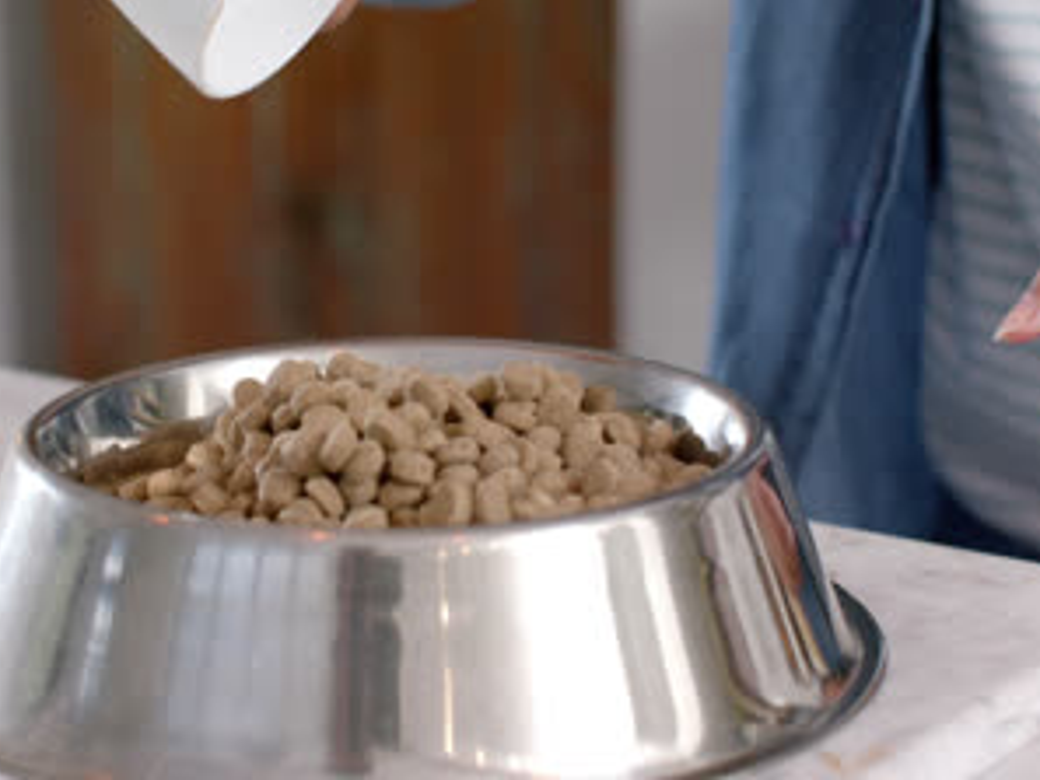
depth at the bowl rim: 742 mm
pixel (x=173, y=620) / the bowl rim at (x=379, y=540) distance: 58 mm
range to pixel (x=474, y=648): 741 mm
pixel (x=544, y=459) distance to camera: 812 mm
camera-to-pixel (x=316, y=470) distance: 802 mm
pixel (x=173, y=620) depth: 757 mm
